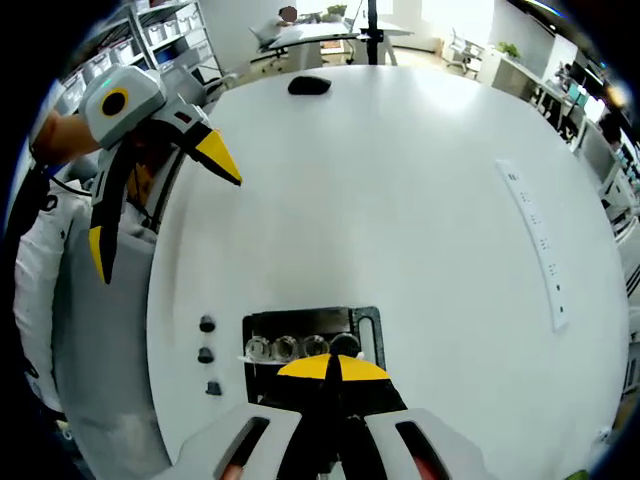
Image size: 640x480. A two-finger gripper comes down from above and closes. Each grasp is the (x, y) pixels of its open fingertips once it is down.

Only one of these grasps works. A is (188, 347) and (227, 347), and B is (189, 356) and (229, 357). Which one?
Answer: B

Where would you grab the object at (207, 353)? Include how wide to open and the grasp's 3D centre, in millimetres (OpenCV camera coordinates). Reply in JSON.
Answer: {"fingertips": [[196, 356], [220, 355]], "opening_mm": 37, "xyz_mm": [-134, 110, 185]}

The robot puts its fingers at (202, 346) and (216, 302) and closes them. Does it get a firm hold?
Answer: No

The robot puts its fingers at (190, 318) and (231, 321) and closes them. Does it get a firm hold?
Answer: Yes

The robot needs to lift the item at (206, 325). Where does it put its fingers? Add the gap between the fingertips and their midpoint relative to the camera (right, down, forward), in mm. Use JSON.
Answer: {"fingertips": [[194, 330], [224, 316]], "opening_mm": 47, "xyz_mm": [-134, 76, 198]}

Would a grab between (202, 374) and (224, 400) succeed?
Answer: No

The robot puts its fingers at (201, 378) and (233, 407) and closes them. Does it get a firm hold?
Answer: No

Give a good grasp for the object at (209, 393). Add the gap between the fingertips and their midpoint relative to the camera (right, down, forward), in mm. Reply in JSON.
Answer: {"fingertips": [[204, 393], [224, 383]], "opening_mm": 35, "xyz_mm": [-126, 145, 171]}

